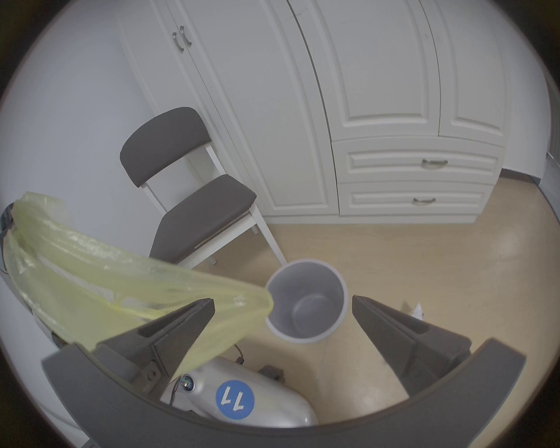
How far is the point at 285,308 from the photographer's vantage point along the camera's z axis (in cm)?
50.0

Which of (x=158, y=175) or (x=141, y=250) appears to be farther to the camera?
(x=158, y=175)

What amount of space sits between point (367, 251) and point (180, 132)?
0.95m

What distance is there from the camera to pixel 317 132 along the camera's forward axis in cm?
47.9

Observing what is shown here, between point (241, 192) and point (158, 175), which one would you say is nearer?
point (241, 192)

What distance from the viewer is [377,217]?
26.45 inches

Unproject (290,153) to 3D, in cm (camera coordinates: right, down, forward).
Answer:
(4.0, -28.4, 57.5)

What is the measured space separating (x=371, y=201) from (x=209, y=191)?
0.68m

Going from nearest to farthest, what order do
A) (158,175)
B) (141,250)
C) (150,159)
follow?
(150,159) < (141,250) < (158,175)

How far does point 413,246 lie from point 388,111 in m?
0.57

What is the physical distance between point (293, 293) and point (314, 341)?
0.803 feet

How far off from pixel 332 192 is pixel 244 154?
43.1cm

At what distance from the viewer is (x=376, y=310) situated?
66 mm

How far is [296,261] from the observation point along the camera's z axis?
1.445 ft

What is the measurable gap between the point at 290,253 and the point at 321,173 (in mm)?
416

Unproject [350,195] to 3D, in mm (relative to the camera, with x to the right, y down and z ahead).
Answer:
(311, -129, 632)

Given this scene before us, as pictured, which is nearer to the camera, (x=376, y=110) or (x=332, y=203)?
(x=376, y=110)

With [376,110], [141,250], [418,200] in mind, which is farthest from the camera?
[141,250]

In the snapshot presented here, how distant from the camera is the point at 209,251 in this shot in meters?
0.41

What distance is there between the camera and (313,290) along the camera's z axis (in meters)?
0.55

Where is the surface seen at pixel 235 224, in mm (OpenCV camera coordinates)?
(-129, -1, 429)

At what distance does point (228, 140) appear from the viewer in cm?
59.7

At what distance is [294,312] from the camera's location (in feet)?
1.79
